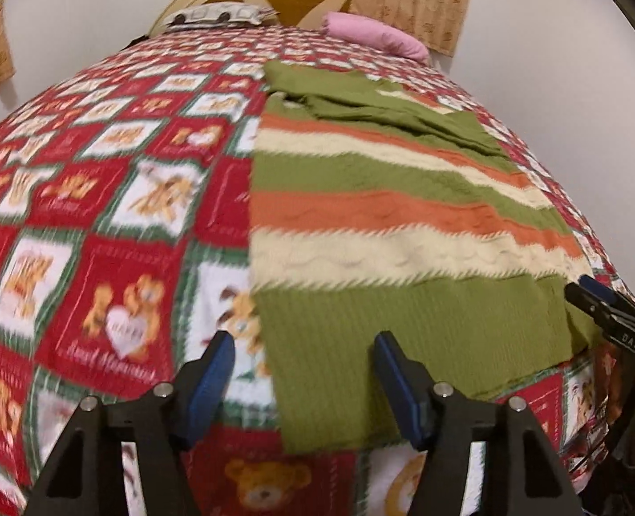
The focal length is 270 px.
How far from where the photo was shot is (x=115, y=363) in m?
0.10

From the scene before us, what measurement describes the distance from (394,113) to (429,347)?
28.6cm

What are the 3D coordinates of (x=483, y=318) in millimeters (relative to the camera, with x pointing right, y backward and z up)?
(107, -149, -37)

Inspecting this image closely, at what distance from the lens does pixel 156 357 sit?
11.0cm

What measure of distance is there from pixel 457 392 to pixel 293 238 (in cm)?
11.5

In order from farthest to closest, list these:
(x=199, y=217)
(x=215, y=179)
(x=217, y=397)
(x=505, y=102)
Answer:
(x=505, y=102) → (x=215, y=179) → (x=199, y=217) → (x=217, y=397)

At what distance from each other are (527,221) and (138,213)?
0.37 meters

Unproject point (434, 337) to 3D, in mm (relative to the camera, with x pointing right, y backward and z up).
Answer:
(64, -134, -43)

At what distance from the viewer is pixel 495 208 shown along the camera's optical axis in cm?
22.9

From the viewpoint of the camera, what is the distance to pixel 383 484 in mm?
95

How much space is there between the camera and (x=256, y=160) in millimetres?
196

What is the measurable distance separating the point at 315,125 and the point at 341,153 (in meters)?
0.06

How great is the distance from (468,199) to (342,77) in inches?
14.39

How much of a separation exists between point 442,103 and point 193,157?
0.59 metres

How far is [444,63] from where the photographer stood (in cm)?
148.0

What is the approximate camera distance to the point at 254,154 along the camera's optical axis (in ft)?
0.66

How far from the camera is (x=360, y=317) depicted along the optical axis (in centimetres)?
13.4

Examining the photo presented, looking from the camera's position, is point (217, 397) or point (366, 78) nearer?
point (217, 397)

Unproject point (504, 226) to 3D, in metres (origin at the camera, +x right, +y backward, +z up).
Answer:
(0.169, -0.202, 0.030)

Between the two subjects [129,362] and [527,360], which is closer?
[129,362]

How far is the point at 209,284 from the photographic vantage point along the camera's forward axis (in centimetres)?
13.4

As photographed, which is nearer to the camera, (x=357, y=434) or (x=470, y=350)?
(x=357, y=434)

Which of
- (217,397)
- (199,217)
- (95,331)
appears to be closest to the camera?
(217,397)
